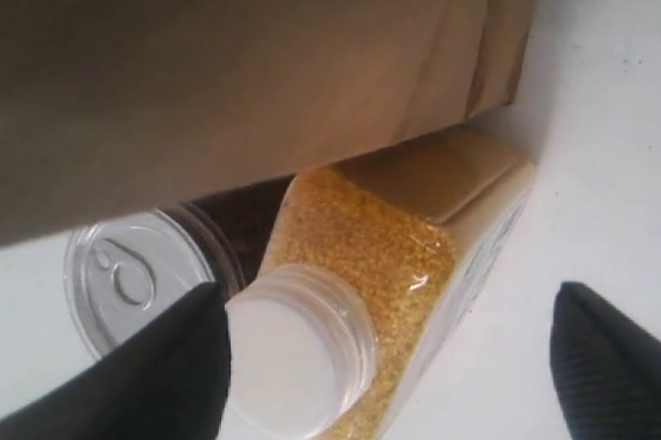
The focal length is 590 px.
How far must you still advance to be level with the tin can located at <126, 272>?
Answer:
About 4 inches.
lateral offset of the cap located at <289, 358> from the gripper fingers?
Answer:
Close to 1 inch left.
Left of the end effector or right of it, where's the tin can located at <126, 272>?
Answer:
I'm going with left.
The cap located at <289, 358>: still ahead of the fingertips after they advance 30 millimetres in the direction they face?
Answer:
no
